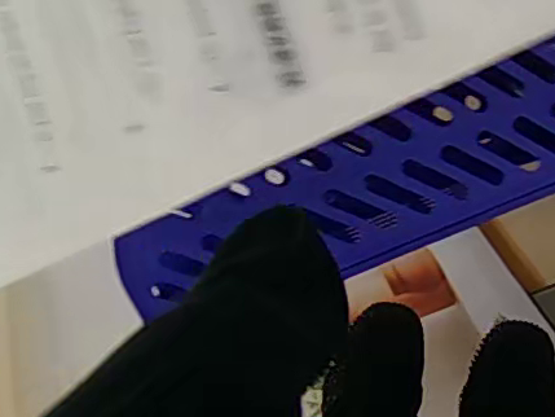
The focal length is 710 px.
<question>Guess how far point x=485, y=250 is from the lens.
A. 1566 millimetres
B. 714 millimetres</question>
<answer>B</answer>
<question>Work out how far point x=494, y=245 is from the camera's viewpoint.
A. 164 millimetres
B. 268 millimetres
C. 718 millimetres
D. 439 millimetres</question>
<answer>C</answer>
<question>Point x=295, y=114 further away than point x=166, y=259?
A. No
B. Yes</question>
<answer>A</answer>
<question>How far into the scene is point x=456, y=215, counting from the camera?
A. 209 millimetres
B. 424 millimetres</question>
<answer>B</answer>
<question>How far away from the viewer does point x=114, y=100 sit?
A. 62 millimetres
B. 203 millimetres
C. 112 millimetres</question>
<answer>B</answer>
